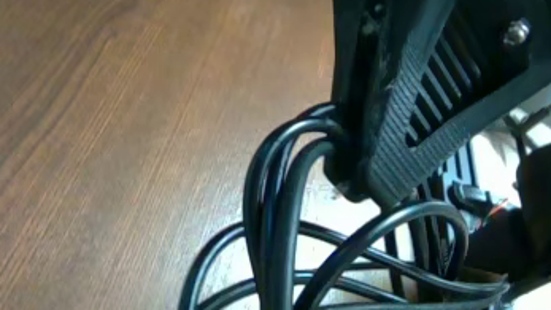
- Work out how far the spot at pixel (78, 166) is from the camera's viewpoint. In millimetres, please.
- about 335 millimetres
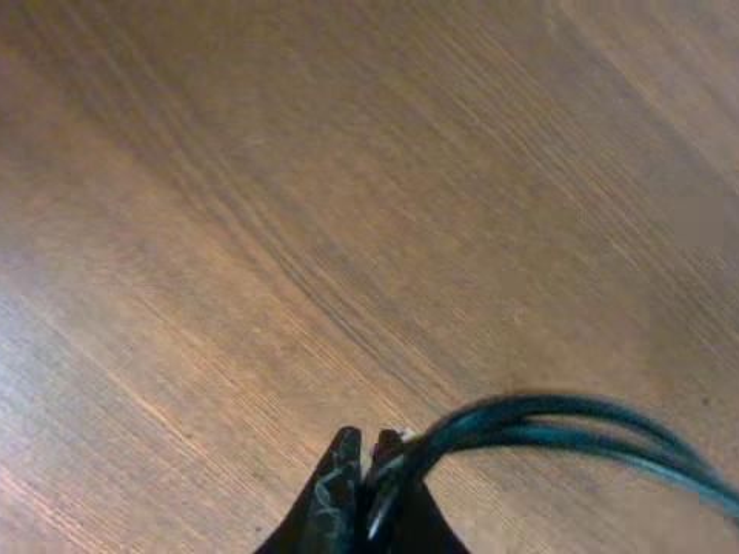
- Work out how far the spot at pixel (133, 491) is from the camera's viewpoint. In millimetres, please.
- about 285 millimetres
